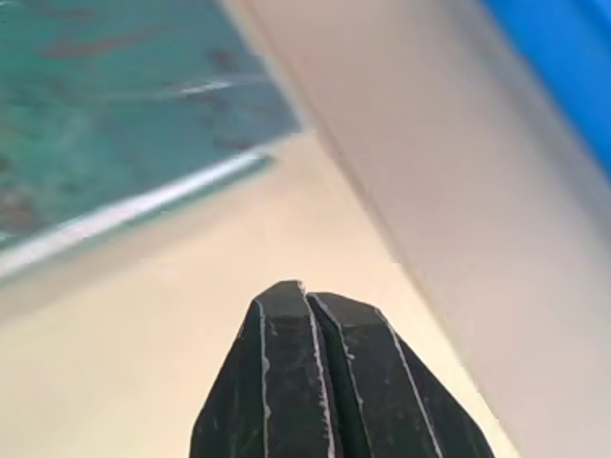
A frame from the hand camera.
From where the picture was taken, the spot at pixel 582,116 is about 37 centimeters away.
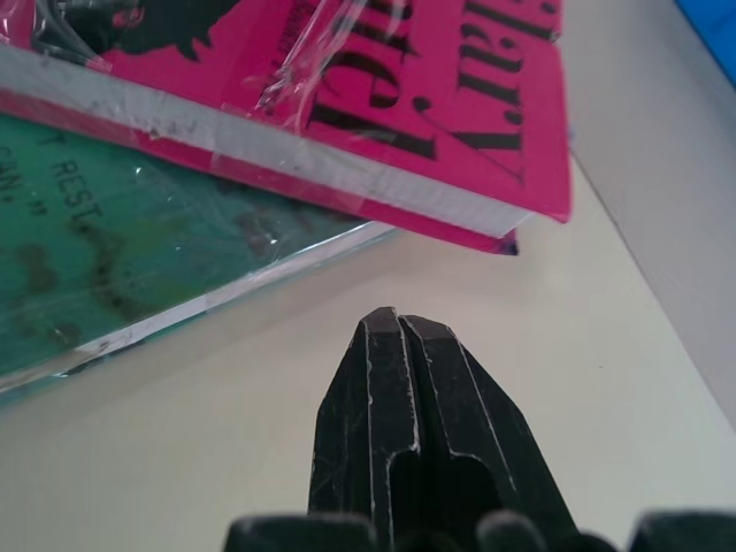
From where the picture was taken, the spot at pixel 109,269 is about 13 centimeters away.
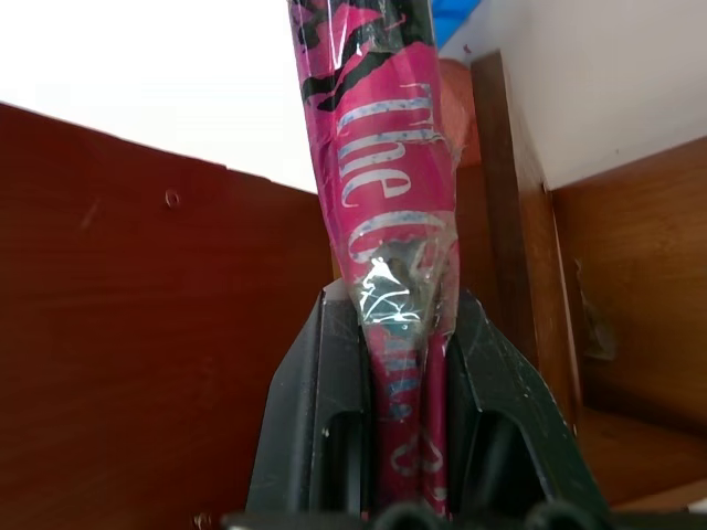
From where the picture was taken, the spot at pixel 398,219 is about 7 centimeters away.
